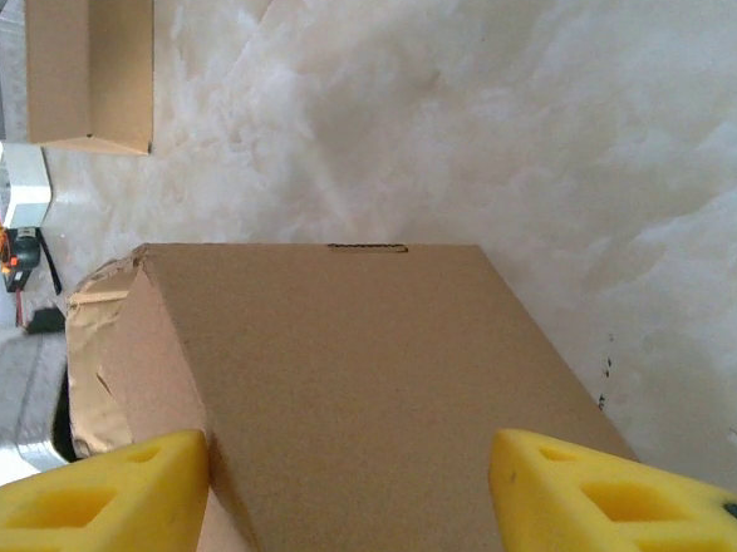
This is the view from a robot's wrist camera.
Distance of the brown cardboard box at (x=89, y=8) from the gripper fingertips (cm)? 40.3 centimeters
